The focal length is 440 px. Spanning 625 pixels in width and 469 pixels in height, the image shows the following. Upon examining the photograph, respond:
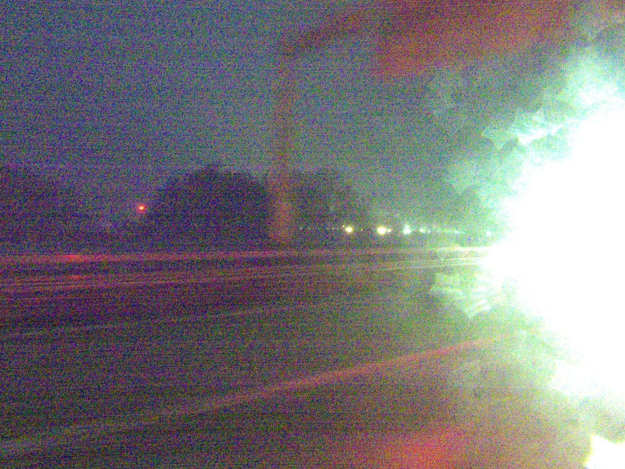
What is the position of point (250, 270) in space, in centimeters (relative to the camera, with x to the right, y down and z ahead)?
(-160, 90, 1144)

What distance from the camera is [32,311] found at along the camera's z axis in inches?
327

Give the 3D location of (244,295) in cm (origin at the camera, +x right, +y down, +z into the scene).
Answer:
(-165, 144, 1083)

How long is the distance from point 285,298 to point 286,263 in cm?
107

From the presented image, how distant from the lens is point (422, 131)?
228cm

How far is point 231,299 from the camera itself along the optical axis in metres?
10.7

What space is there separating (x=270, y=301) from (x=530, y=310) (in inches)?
235

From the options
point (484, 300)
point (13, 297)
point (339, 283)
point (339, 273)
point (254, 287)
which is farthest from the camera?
point (339, 273)

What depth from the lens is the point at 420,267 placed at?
16.2 m

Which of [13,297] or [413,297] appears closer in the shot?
[13,297]

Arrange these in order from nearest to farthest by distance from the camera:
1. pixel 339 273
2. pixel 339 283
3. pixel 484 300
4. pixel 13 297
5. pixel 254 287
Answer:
pixel 13 297 → pixel 484 300 → pixel 254 287 → pixel 339 283 → pixel 339 273

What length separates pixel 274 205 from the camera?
518 inches

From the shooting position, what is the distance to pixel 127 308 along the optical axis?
925cm

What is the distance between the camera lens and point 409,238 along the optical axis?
16375 mm

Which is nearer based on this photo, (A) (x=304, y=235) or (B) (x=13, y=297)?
(B) (x=13, y=297)

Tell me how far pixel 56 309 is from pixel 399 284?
9.56 meters

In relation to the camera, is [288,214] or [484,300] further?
[288,214]

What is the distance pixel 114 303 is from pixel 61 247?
201 centimetres

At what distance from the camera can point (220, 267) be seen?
10873mm

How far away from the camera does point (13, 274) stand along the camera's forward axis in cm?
900

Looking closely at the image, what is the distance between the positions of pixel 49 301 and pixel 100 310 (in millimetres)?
1076

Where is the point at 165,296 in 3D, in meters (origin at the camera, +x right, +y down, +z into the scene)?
(-3.31, 1.35, 9.93)

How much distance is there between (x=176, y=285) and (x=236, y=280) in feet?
5.17
